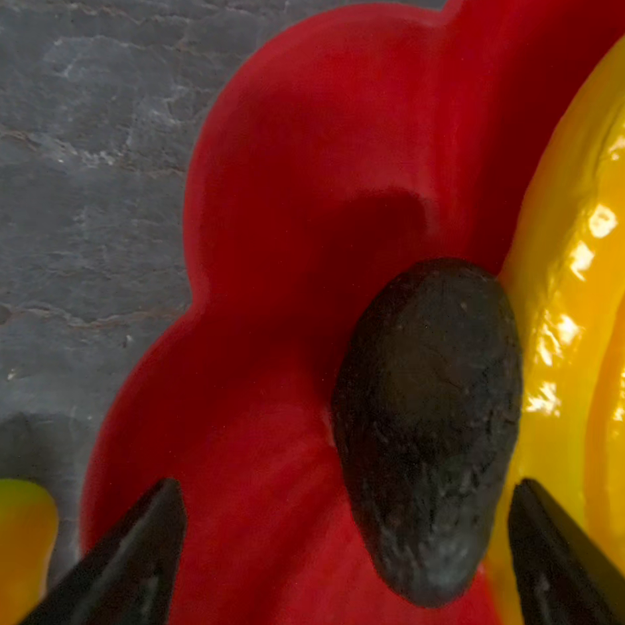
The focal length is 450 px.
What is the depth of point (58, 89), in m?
0.133
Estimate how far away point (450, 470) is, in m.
0.108
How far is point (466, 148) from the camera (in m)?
0.152
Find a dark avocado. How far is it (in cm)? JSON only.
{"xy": [428, 384], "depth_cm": 11.1}
